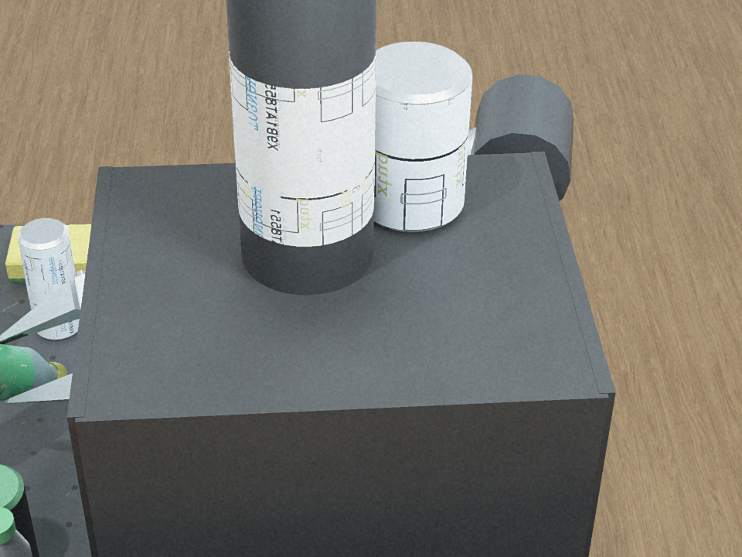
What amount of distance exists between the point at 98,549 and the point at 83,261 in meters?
0.766

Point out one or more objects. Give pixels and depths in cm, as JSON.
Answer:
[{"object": "can", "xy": [47, 266], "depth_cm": 149.5}]

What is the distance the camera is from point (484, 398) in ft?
2.775

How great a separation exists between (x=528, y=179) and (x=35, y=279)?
682 millimetres

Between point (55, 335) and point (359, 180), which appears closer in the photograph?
point (359, 180)

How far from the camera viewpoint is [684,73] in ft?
12.169

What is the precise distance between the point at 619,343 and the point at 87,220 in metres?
1.211

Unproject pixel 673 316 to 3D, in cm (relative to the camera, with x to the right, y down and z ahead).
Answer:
(63.0, 8.0, 296.5)

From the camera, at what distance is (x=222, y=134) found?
3.472 metres

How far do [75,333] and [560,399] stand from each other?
85.1 centimetres

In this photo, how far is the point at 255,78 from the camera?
0.824 meters

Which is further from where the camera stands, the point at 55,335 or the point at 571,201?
the point at 571,201

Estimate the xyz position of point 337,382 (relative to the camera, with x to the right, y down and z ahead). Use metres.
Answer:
(-0.020, 0.062, 0.855)

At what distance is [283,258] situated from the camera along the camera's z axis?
900 mm

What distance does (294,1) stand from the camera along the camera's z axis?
2.567 feet

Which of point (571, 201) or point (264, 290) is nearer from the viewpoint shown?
point (264, 290)

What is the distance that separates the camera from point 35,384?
1.368 m

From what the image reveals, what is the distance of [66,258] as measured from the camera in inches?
59.25
